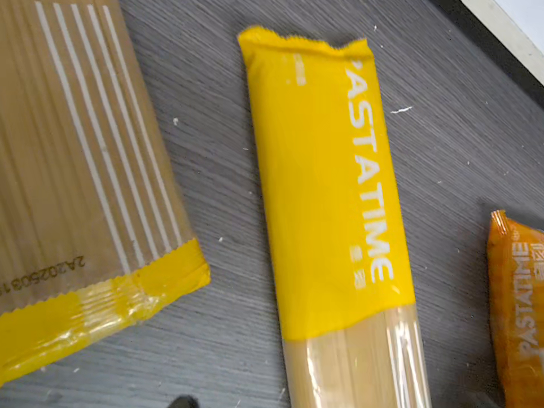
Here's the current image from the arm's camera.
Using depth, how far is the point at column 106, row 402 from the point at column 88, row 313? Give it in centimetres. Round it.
It comes to 5 centimetres.
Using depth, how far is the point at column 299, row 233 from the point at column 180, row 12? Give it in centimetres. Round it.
It comes to 12 centimetres.
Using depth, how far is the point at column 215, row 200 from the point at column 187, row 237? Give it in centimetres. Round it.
It comes to 3 centimetres.
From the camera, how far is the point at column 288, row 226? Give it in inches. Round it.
Around 7 inches.
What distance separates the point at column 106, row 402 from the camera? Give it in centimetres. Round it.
It's about 17 centimetres away.
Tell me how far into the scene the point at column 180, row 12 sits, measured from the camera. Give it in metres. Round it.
I'd say 0.19 metres.
